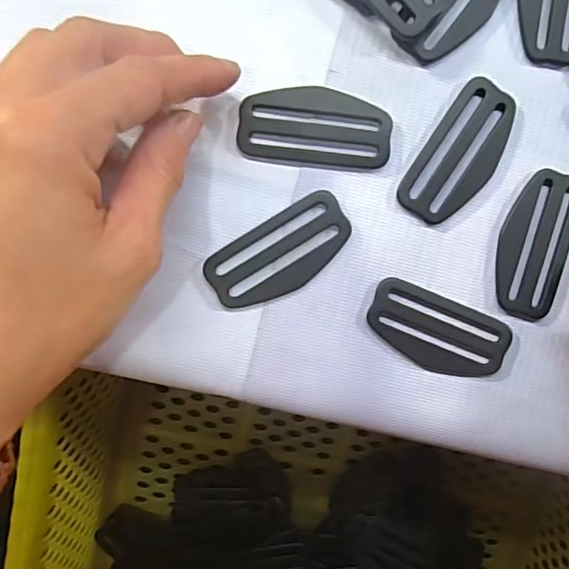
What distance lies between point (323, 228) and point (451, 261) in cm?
5.4

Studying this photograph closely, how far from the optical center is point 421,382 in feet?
0.71

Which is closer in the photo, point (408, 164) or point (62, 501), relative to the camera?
point (408, 164)

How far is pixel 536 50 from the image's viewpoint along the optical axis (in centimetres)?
21.0

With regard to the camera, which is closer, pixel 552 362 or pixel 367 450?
pixel 552 362

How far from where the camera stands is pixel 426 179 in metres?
0.21

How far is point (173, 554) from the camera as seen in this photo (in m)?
0.39

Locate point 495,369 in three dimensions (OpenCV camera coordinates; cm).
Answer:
(8.8, 3.6, 21.4)

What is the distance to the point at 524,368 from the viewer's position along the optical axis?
215 millimetres

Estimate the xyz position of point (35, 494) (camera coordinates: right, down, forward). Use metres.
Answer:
(-0.133, 0.114, 0.295)

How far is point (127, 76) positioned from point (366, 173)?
0.10m

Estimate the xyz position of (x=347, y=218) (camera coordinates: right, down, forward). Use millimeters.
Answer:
(26, -26, 213)

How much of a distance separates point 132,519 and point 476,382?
28.6 cm

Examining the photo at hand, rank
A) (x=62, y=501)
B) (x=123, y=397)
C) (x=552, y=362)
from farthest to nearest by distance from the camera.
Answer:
1. (x=123, y=397)
2. (x=62, y=501)
3. (x=552, y=362)

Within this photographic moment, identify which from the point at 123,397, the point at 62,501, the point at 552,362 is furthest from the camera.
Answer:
the point at 123,397

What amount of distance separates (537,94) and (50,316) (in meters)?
0.20

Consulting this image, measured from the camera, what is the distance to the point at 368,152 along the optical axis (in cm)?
21.3

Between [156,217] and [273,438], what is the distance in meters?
0.24

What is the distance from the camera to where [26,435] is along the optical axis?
0.28m

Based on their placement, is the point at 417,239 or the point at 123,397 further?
the point at 123,397

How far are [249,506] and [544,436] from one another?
0.24m

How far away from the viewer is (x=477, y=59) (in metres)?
0.21

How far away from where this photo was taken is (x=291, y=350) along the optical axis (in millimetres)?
216
